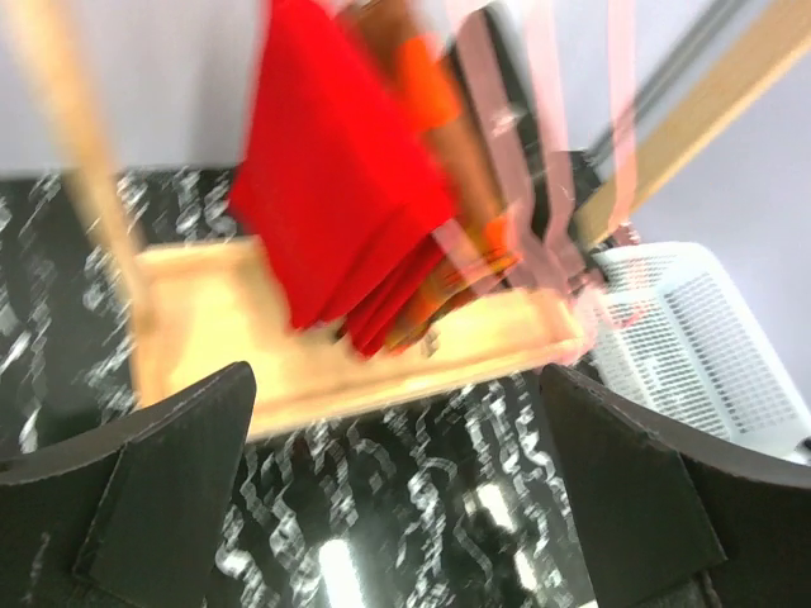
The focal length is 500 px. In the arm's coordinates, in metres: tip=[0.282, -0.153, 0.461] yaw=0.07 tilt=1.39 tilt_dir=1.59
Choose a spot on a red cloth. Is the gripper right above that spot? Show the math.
Red cloth: pixel (338, 189)
Spot straight below the gripper: (279, 523)
Offset right in the image ~ -0.009 m (as if seen from straight overhead; perspective puts the point's pixel right of the landing spot)
Offset up in the image ~ 0.199 m
Image right, in the arm's axes = (cos(yaw), sin(yaw)) = (cos(0.07), sin(0.07)) = (0.998, 0.070)
Image up, in the arm's axes = (-sin(yaw), cos(yaw)) = (-0.070, 0.998)
Move = offset right * image right + offset up * image up = -0.009 * (0.998, 0.070) + 0.199 * (-0.070, 0.998) = (-0.023, 0.198) m
Goal = tip + move = (0.282, -0.153) + (-0.023, 0.198) = (0.259, 0.045) m
Distance to move = sqrt((-0.023)**2 + 0.198**2) = 0.199 m
Lined up (within 0.02 m)? 0.199 >= 0.02, so no
